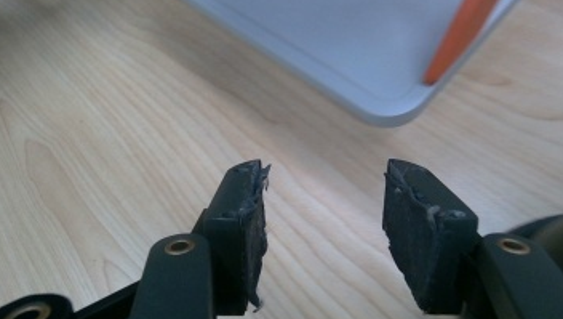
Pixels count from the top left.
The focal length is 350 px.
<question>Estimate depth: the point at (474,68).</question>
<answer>~7in</answer>
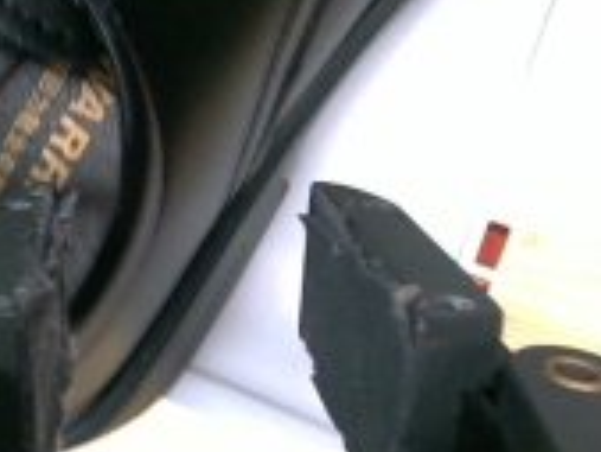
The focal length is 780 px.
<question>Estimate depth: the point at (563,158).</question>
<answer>~13in</answer>
